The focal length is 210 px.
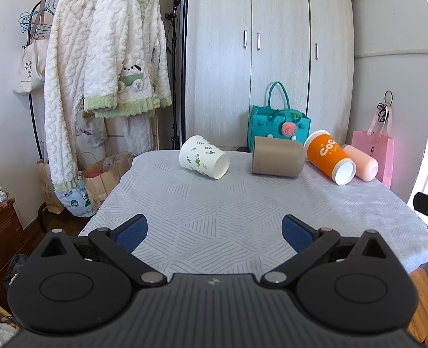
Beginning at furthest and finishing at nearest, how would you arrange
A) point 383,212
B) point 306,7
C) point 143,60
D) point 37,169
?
1. point 37,169
2. point 306,7
3. point 143,60
4. point 383,212

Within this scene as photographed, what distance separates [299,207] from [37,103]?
1.45 m

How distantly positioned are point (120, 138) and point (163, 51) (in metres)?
0.62

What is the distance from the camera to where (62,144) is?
0.69 m

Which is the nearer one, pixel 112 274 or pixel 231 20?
pixel 112 274

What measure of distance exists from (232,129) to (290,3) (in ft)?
2.72

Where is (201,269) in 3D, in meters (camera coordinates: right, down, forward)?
(-0.012, 0.100, 0.204)

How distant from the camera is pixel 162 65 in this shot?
0.89 meters

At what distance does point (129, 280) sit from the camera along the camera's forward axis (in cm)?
6.0

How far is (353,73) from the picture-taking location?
39.51 inches

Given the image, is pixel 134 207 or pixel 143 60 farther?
pixel 143 60

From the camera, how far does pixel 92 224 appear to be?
0.25 metres

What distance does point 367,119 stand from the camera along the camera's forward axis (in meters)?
0.96

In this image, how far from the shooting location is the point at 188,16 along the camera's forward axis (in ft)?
2.75

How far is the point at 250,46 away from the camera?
0.93 m

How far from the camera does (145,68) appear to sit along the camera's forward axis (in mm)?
709

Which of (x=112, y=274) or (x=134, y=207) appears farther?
(x=134, y=207)

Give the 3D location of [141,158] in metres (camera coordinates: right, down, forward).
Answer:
(-0.167, -0.035, 0.463)

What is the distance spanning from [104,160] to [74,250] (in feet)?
3.68

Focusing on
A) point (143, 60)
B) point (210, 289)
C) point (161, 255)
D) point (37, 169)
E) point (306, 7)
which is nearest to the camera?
point (210, 289)

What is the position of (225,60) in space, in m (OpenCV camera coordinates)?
(0.060, -0.570, 0.958)

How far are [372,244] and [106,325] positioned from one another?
0.352 feet

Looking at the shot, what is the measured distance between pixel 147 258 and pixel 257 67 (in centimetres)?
104.8
